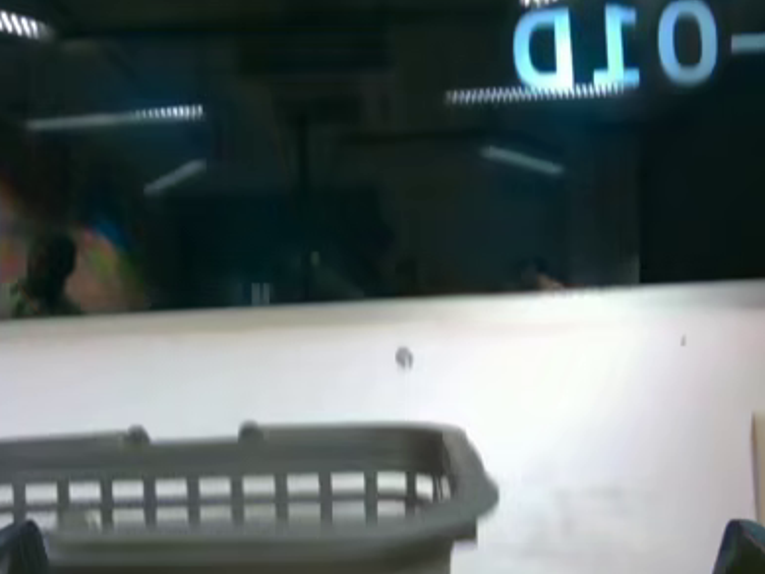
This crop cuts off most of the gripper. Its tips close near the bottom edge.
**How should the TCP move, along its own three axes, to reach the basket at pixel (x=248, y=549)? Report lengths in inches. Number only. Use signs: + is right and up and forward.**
-2.1, -4.2, 4.3

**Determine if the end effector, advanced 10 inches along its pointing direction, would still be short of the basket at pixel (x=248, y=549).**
nope

